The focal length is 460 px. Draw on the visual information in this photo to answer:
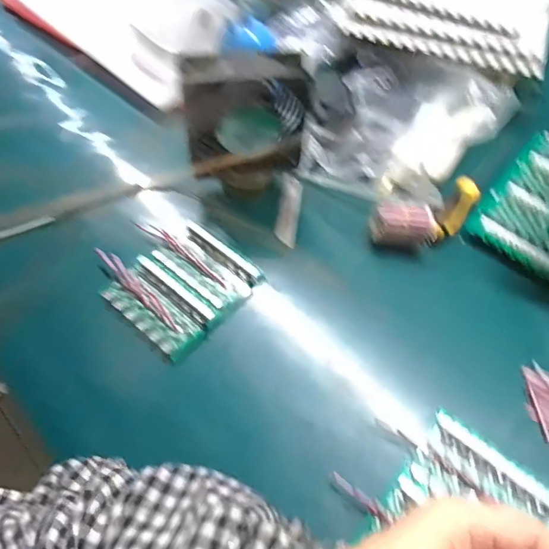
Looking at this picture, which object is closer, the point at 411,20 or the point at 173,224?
the point at 173,224

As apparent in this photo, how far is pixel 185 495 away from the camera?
28.6 cm

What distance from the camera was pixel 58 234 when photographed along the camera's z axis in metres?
0.47

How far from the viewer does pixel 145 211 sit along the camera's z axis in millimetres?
487

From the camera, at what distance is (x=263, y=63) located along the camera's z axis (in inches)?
16.60

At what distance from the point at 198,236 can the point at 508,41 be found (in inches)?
17.02

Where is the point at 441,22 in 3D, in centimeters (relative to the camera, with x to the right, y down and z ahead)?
(20.5, -30.9, 56.5)

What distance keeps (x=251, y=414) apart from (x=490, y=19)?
0.54 m

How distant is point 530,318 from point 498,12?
0.38 meters

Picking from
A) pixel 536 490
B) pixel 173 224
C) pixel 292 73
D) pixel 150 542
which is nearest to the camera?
pixel 150 542

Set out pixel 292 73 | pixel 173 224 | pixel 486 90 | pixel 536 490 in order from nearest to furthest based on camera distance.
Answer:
pixel 536 490 → pixel 292 73 → pixel 173 224 → pixel 486 90

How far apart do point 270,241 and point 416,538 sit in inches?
12.83

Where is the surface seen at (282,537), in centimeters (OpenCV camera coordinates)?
(0.4, 13.5, 23.6)

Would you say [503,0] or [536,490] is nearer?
[536,490]

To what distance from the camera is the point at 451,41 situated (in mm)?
557

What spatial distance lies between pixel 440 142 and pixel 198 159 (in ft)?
0.94

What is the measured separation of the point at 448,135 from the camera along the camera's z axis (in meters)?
0.55

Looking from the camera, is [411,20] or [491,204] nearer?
[491,204]

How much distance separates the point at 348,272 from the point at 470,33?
335 millimetres

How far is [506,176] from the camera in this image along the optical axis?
20.33 inches

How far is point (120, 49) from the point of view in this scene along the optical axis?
0.59 m

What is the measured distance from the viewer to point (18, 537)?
25.5cm

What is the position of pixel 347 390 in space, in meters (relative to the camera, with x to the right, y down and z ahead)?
(0.064, 0.102, 0.402)
